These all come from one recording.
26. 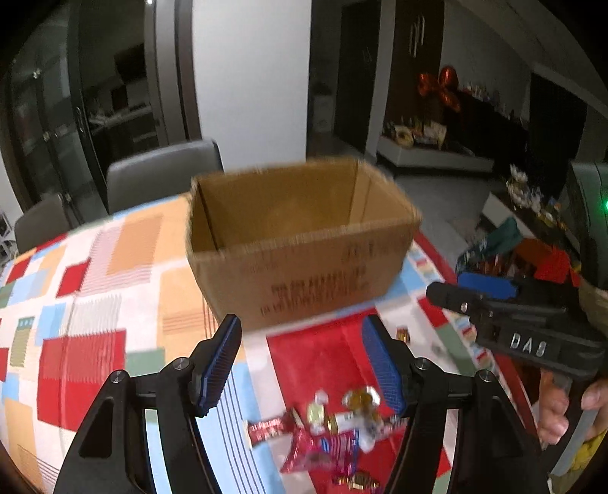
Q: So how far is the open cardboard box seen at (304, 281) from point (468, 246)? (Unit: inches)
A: about 73.7 inches
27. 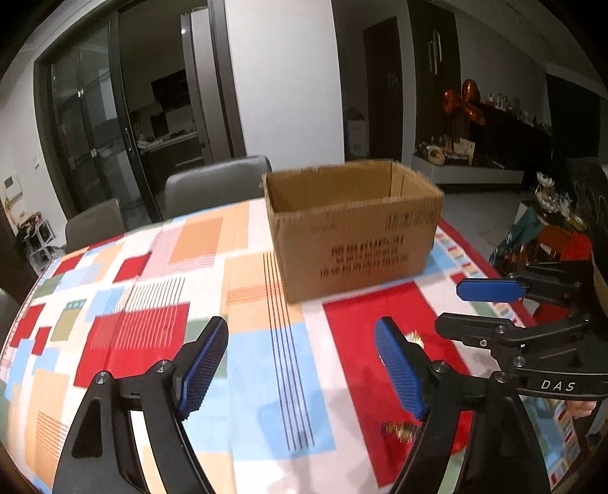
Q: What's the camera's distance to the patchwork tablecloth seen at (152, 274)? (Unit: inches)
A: about 17.3 inches
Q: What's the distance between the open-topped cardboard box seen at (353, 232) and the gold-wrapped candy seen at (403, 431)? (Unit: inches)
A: about 9.4 inches
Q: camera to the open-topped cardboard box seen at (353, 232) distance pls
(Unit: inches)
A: about 11.0 inches
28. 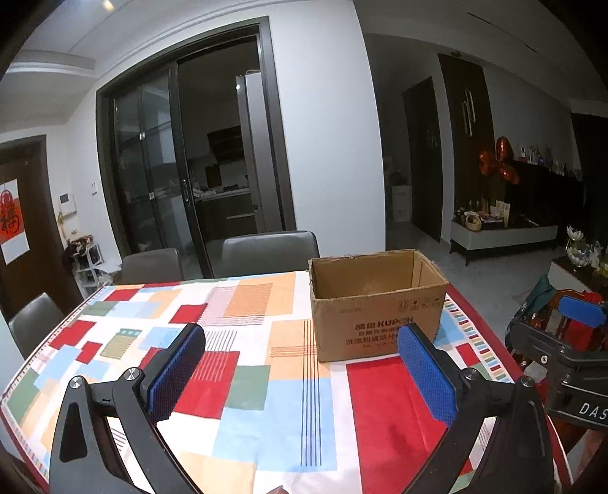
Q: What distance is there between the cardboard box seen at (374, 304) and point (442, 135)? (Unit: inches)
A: about 107.5 inches
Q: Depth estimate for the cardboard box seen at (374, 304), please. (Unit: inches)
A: about 13.8 inches
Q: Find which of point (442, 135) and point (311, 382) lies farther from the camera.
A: point (442, 135)
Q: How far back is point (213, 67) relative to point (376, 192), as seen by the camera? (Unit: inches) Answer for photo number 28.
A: about 35.3 inches
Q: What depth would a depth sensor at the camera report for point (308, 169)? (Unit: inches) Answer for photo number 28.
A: about 54.1 inches
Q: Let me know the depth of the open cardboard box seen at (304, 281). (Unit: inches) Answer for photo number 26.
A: about 9.2 inches
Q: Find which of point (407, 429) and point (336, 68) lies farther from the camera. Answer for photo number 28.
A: point (336, 68)
